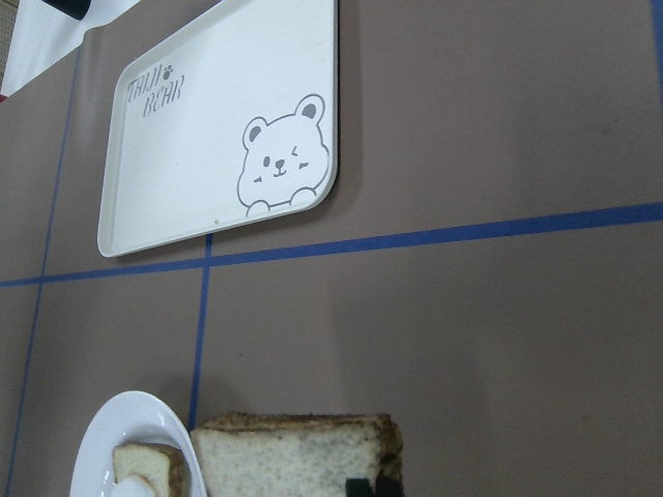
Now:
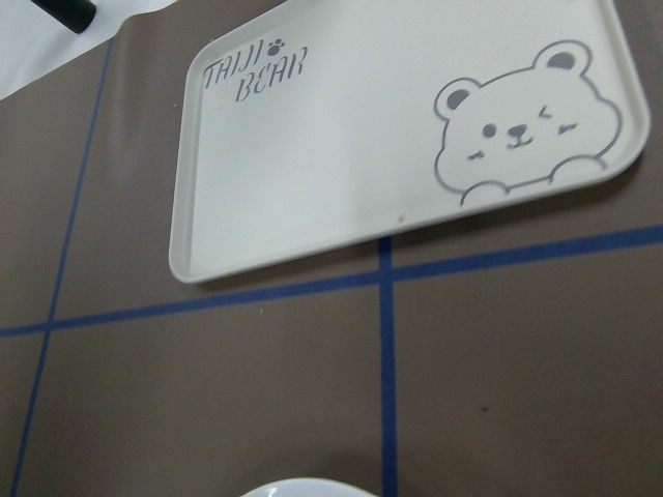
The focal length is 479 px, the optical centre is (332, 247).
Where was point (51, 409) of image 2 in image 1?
[42, 338]
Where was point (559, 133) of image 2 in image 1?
[299, 168]
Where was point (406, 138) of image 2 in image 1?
[227, 160]
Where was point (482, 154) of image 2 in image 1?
[260, 179]
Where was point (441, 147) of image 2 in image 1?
[242, 171]
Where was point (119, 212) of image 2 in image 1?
[79, 198]
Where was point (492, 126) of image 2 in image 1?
[268, 158]
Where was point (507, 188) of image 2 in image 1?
[269, 207]
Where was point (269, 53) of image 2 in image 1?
[164, 77]
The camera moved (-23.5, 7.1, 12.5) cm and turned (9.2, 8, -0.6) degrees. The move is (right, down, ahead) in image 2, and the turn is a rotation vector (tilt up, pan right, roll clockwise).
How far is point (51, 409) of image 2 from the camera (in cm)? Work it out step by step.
In image 1: (42, 338)
Lens distortion: small
Corrected for the turn = (42, 338) rotated by (-9.2, -8, 0.6) degrees = (-78, 432)
Disparity in x = -78 - 51 = -129 px
Pixels from centre = -78 - 332 = -410 px
Depth = (focal length * move right - pixels from centre * move ahead) / disparity = (479 * (-23.5) - (-410) * 12.5) / (-129) = (-11256.5 - (-5125)) / (-129) = -6131.5 / (-129) = 47.5 cm
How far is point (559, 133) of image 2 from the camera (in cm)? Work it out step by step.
In image 1: (299, 168)
Lens distortion: small
Corrected for the turn = (299, 168) rotated by (-9.2, -8, 0.6) degrees = (232, 244)
Disparity in x = 232 - 559 = -327 px
Pixels from centre = 232 - 332 = -100 px
Depth = (focal length * move right - pixels from centre * move ahead) / disparity = (479 * (-23.5) - (-100) * 12.5) / (-327) = (-11256.5 - (-1250)) / (-327) = -10006.5 / (-327) = 30.6 cm
